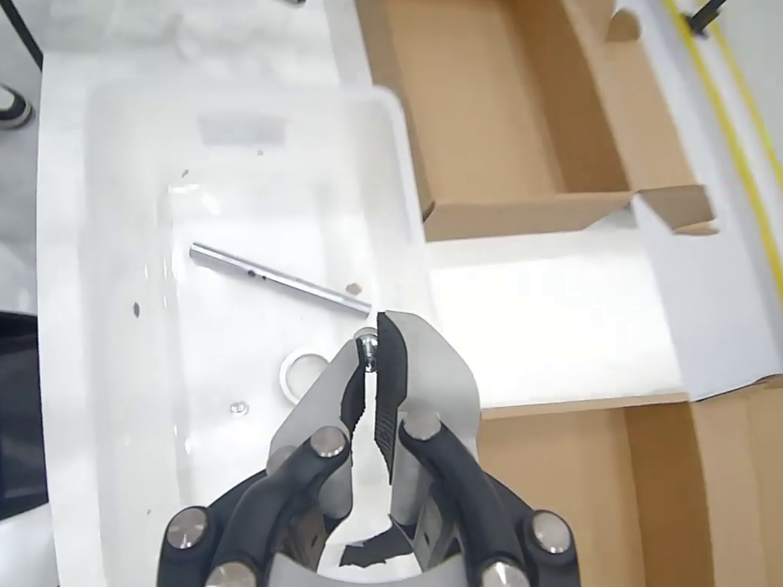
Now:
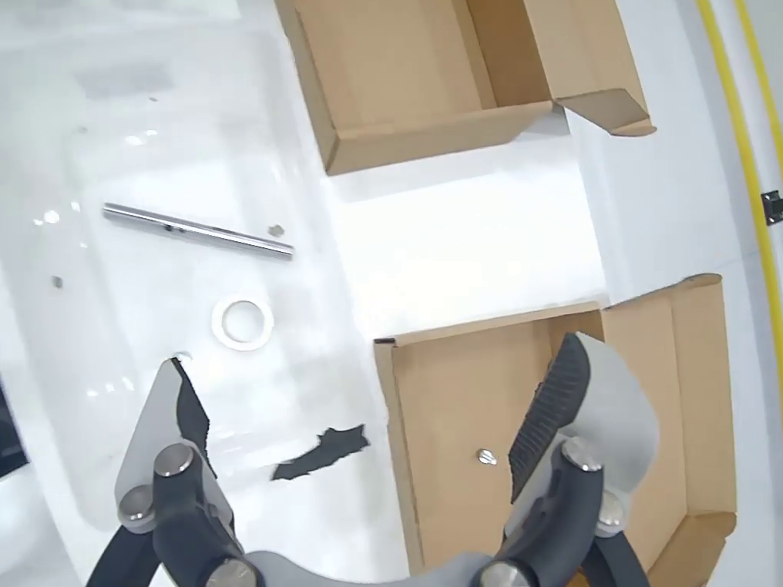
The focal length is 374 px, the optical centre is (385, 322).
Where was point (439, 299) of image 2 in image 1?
[510, 377]
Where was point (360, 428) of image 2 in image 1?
hidden
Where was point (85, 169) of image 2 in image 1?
[182, 208]
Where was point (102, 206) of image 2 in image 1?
[190, 245]
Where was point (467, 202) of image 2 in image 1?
[539, 282]
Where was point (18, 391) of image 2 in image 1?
[61, 424]
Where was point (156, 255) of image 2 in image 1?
[233, 298]
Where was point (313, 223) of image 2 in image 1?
[390, 285]
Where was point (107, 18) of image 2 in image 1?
[225, 81]
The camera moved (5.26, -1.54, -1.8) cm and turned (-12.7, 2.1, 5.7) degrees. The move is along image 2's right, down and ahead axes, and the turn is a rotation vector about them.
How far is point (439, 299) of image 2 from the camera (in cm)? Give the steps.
Match in image 1: (510, 377)
Lens distortion: small
Without the rotation = (510, 377) rotated by (12.7, -2.1, -5.7) degrees = (495, 282)
Shift in x = 495 - 439 = 56 px
Pixels from centre = 495 - 385 = 110 px
Depth = (focal length * move right - pixels from centre * move ahead) / shift = (374 * 5.26 - 110 * (-1.8)) / 56 = (1967.24 - (-198)) / 56 = 2165.24 / 56 = 38.7 cm
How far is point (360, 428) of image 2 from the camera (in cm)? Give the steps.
Match in image 1: hidden, so can't triangulate
Depth by eye: about 26.5 cm
